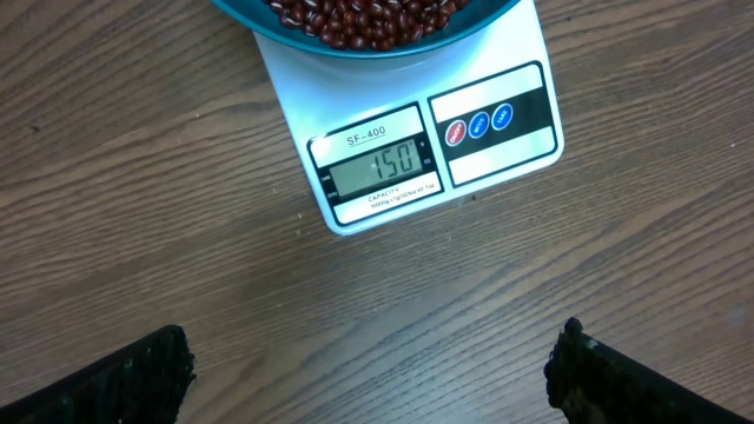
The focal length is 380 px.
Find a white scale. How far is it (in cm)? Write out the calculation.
Pixel: (422, 127)
Edges: (294, 137), (549, 66)
Span in pixels = sqrt((549 - 294)^2 + (137 - 66)^2) = 265 px
Physical span ≈ 15.2 cm
Depth = focal length * physical span / span in pixels = 380 * 15.2 / 265 = 21.8 cm
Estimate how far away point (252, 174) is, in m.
0.242
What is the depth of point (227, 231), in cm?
24.7
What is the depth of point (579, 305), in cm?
26.4
